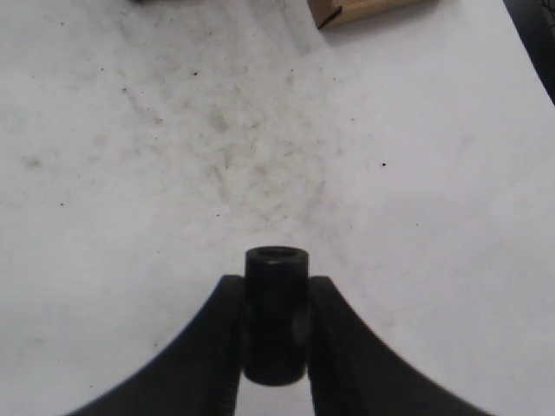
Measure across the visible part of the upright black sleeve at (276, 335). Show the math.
Physical size ≈ 3.6 cm
Edges: (276, 246), (276, 386)
Size in the image = 386 - 246 = 140 px
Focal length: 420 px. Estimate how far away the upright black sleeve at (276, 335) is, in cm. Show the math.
Distance = focal length × physical size / size in the image = 420 × 3.6 / 140 = 10.8 cm
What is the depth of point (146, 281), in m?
0.31
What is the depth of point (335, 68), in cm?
37.8
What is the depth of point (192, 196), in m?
0.33
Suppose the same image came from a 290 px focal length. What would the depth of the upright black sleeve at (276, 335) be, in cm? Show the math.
Distance = focal length × physical size / size in the image = 290 × 3.6 / 140 = 7.5 cm
